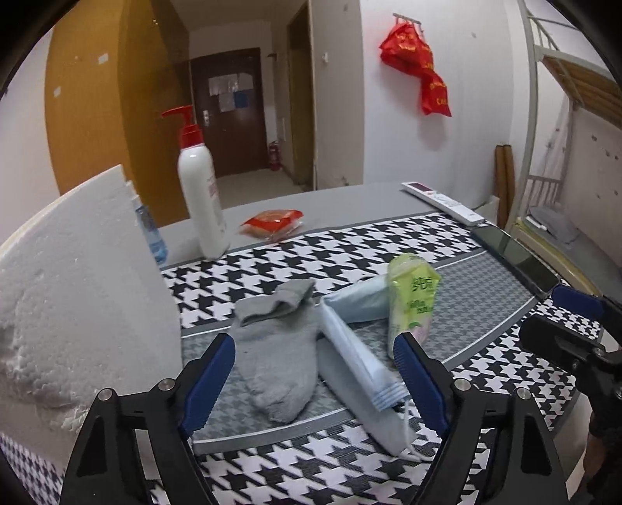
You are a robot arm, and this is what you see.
**How far off is the point at (x=293, y=172) from whoever took this picture?**
That's 2.786 meters.

**So how far away from us is the grey sock near (x=278, y=349) in this picture?**
Its depth is about 0.176 meters.

**Pick the nearer of the point at (x=409, y=402) and the point at (x=431, y=98).**
Should be the point at (x=409, y=402).

